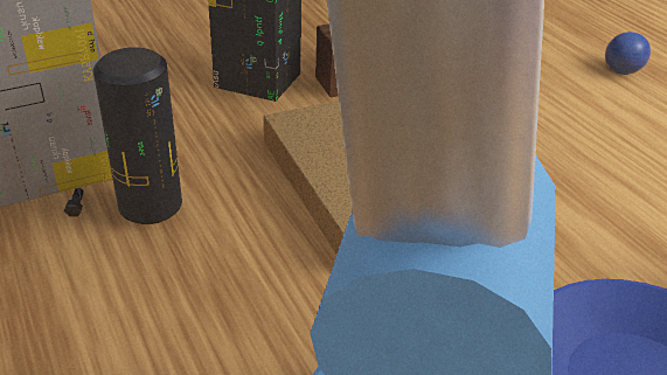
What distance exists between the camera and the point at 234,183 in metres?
0.65

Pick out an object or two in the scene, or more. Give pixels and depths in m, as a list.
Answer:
- ball (627,53): 0.796 m
- bolt (75,203): 0.599 m
- can (139,133): 0.545 m

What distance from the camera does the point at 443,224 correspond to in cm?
29.6

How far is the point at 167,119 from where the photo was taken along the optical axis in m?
0.56

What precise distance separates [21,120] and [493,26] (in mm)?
439

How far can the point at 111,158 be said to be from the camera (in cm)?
56.8

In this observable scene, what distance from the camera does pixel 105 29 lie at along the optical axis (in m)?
0.88

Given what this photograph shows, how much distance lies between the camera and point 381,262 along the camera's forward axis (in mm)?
301

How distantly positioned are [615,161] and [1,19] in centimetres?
52.2

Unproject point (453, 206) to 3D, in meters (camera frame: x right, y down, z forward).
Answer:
(0.045, 0.007, 0.290)

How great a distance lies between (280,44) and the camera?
735mm

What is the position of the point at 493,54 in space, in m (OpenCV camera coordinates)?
(0.052, -0.044, 0.259)

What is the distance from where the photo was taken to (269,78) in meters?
0.75
